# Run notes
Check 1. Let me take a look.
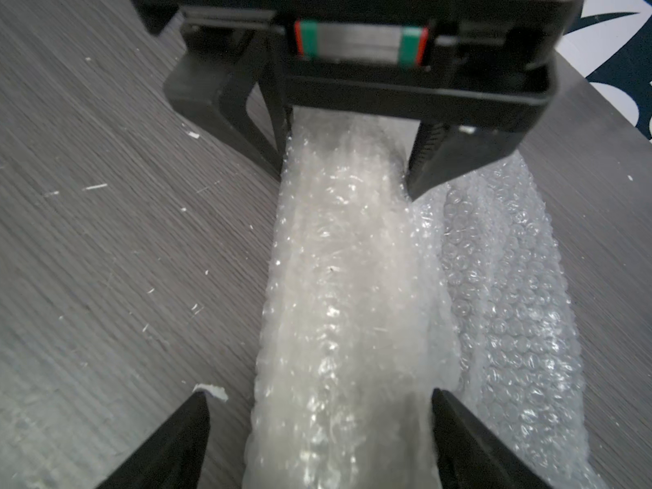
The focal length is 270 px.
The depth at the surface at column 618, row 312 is 21 centimetres.
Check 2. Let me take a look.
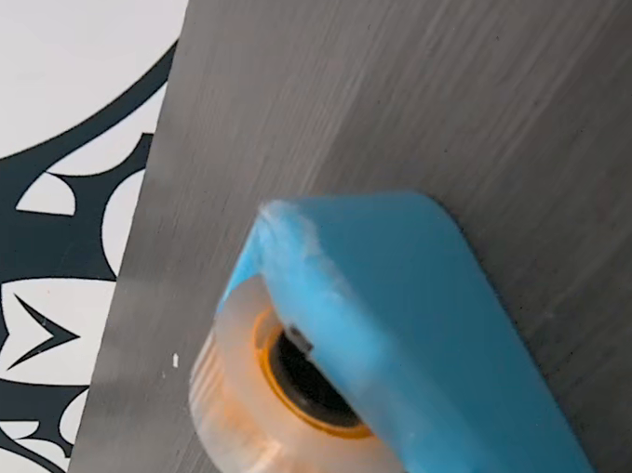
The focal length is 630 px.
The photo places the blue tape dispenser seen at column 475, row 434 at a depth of 11 centimetres.
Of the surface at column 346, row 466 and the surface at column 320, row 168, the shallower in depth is the surface at column 346, row 466.
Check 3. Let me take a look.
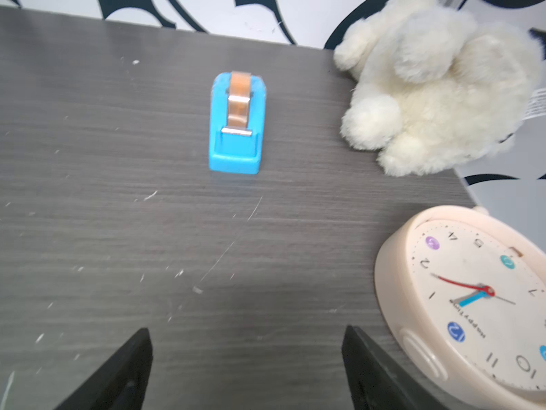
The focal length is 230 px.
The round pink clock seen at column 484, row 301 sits 16 centimetres from the camera.
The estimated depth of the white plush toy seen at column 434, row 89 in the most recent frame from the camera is 22 centimetres.
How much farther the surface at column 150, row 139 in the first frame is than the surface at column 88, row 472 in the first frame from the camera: 5 centimetres.
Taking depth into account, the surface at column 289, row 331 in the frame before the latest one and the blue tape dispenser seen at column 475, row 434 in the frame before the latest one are 4 centimetres apart.
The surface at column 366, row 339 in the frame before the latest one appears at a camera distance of 12 centimetres.
